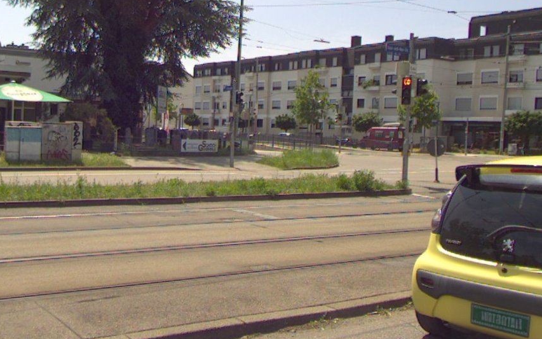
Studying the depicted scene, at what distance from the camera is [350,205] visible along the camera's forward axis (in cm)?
1317

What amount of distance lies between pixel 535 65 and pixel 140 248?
7014 centimetres

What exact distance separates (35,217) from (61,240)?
5.87ft

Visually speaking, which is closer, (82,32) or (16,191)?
(16,191)

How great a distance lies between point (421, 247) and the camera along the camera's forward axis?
512cm

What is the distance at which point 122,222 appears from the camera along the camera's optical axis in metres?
9.28

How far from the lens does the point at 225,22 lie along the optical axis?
119 ft

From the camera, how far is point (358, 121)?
78758mm

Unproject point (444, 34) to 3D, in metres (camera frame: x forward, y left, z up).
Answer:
(77.60, -19.90, 15.27)

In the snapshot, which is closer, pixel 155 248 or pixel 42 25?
pixel 155 248

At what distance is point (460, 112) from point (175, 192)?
66.3 m

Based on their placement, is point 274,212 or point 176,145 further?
point 176,145

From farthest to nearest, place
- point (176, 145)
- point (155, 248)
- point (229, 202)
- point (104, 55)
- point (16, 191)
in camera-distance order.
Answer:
point (104, 55) > point (176, 145) > point (229, 202) > point (16, 191) > point (155, 248)

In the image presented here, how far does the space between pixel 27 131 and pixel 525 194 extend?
19.5 meters

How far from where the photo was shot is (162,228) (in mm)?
8875

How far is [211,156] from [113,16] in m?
13.3

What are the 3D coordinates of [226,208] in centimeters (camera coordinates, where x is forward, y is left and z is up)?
(1145, 84, -69)

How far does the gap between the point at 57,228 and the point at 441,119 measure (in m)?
72.7

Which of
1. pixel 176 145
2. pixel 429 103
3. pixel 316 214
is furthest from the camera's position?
pixel 429 103

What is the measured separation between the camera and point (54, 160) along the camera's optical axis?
70.4 feet

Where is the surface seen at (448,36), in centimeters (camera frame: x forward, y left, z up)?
(7794, -2052, 1509)

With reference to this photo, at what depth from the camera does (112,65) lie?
121 feet

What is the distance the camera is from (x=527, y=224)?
4582 millimetres
